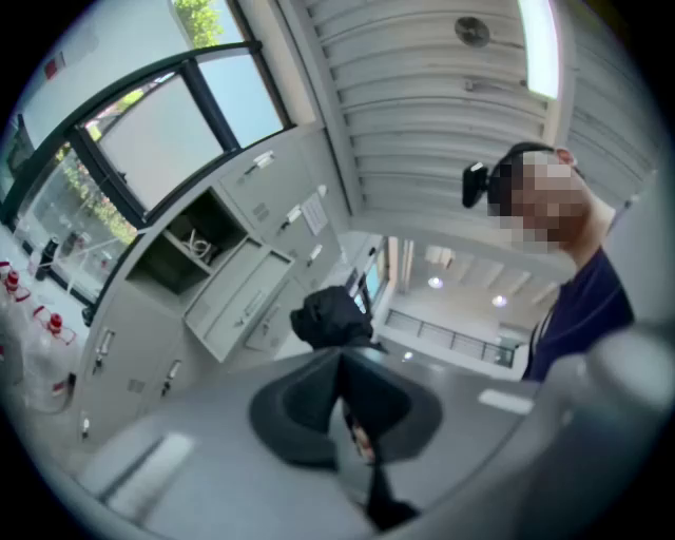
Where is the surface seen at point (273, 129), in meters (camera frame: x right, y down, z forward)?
(-0.597, -1.277, 1.106)

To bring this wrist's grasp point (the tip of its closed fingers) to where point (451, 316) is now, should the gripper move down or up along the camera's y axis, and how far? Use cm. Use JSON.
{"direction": "down", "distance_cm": 161.4}

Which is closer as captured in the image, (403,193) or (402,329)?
(403,193)

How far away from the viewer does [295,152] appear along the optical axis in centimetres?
63.9

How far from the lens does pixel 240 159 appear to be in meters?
0.461

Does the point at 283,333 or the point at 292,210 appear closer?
the point at 292,210

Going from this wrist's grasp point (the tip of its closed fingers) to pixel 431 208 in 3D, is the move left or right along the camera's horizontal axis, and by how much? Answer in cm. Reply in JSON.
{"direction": "right", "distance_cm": 102.3}

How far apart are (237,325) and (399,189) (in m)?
1.859

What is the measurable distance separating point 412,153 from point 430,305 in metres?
5.434

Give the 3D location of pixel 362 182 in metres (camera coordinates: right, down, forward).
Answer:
(0.275, -1.036, 1.759)

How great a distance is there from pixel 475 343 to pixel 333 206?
619.7 cm

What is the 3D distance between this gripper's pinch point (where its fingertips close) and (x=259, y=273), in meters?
0.507

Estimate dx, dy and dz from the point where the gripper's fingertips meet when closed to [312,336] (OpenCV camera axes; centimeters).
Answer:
(-4.4, 3.8, 9.2)

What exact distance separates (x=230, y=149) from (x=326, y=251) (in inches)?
41.60

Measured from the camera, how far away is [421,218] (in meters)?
1.662

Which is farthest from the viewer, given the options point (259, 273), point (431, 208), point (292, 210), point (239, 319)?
point (431, 208)

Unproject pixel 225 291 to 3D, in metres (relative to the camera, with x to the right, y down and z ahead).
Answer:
(-0.390, 0.077, 0.473)

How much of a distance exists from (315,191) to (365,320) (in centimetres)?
80.4

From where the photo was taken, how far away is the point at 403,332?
17.421ft

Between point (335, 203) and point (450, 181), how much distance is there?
4.046 ft

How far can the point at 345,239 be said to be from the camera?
2.173 m

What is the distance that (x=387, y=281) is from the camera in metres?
5.794

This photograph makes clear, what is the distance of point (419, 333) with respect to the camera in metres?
5.169

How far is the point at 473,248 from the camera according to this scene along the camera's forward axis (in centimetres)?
137.5

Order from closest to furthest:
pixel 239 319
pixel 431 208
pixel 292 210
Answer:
pixel 239 319, pixel 292 210, pixel 431 208

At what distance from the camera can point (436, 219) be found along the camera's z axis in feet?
5.218

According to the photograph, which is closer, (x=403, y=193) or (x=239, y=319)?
(x=239, y=319)
